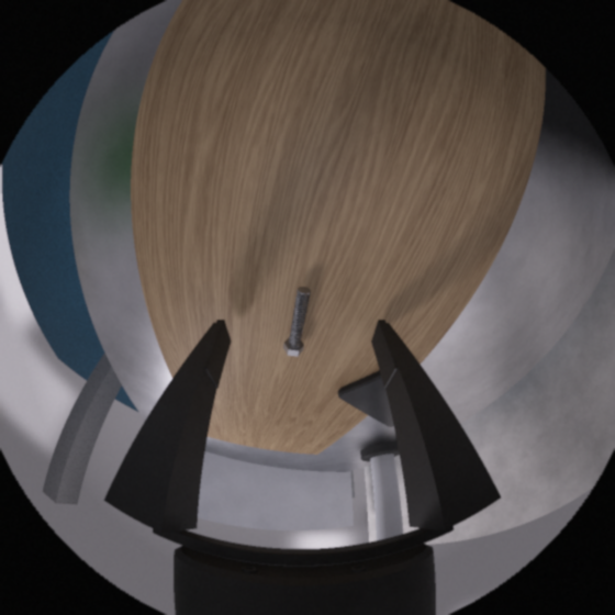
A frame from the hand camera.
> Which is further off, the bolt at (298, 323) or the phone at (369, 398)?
My answer is the phone.
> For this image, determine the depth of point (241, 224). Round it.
About 10 cm.
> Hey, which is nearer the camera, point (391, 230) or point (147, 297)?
The closer one is point (391, 230).
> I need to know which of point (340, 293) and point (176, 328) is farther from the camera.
I'd go with point (176, 328).
